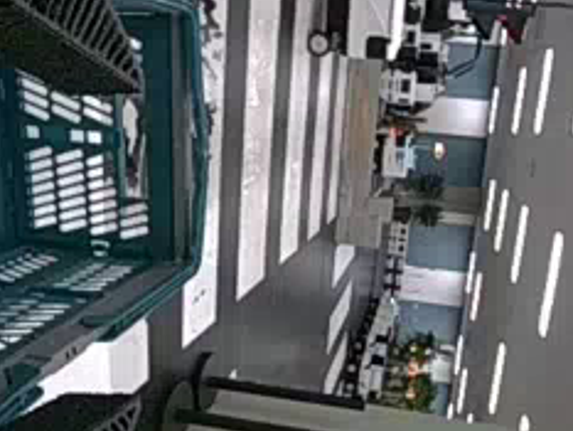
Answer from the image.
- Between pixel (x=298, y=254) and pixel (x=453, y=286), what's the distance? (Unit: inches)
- 390.5 inches.
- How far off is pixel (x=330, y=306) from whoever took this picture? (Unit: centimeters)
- 700.5 centimeters.
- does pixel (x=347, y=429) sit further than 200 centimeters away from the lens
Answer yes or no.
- Yes.
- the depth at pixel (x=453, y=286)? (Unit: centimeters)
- 1364.2 centimeters.
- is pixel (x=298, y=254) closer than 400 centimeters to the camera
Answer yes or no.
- No.
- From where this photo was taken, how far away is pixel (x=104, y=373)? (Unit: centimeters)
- 60.0 centimeters.
